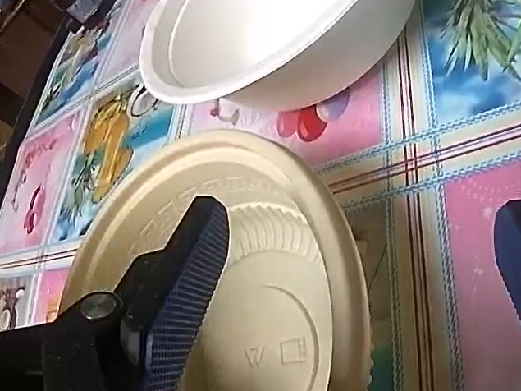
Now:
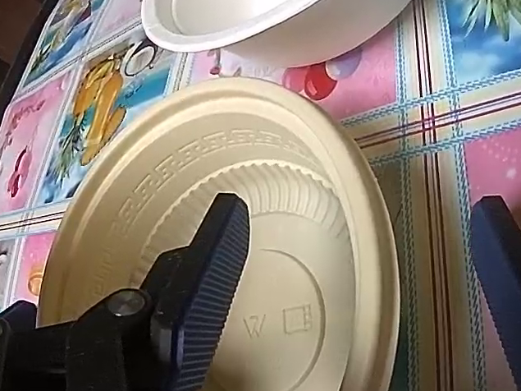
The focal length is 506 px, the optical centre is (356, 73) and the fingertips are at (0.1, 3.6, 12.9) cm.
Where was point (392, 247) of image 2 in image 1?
[362, 281]
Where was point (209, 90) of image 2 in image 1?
[201, 142]
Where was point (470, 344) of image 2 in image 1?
[450, 374]
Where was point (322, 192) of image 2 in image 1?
[311, 232]
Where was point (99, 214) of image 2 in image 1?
[107, 255]
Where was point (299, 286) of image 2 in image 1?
[294, 320]
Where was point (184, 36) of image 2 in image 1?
[180, 88]
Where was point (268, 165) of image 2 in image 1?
[262, 207]
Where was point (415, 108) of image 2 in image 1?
[399, 149]
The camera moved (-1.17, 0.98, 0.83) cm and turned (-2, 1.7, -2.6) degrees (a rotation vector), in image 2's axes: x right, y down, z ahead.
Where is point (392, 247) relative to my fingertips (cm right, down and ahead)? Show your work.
In image 1: (362, 281)
Lens distortion: large, but it mostly cancels out here
With the camera's turn undone = (362, 281) rotated by (2, -1.7, 2.6) degrees = (338, 260)
Shift in x = 338 - 392 = -54 px
Pixels from centre = 338 - 356 = -18 px
Depth = (focal length * move right - pixels from centre * move ahead) / shift = (506 * (-1.17) - (-18) * 0.83) / (-54) = (-592.02 - (-14.94)) / (-54) = -577.08 / (-54) = 10.7 cm
Right of the camera = (x - centre x) * depth / focal length = (392 - 356) * 10.7 / 506 = 0.8 cm
Down from the camera = (y - centre y) * depth / focal length = (247 - 73) * 10.7 / 506 = 3.7 cm
Offset = (right, down, depth) - fingertips = (0.8, 3.7, 10.7) - (0.1, 3.6, 12.9) = (0.7, 0.1, -2.2) cm
Between the fingers? yes
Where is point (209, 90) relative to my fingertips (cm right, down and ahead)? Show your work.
In image 1: (201, 142)
Lens distortion: small
With the camera's turn undone = (201, 142) rotated by (2, -1.7, 2.6) degrees = (182, 117)
Shift in x = 182 - 209 = -27 px
Pixels from centre = 182 - 356 = -174 px
Depth = (focal length * move right - pixels from centre * move ahead) / shift = (506 * (-1.17) - (-174) * 0.83) / (-27) = (-592.02 - (-144.42)) / (-27) = -447.6 / (-27) = 16.6 cm
Right of the camera ≈ -5.0 cm
Down from the camera ≈ 0.6 cm
Offset = (right, down, depth) - fingertips = (-5.0, 0.6, 16.6) - (0.1, 3.6, 12.9) = (-5.1, -3.0, 3.7) cm
Between the fingers? no
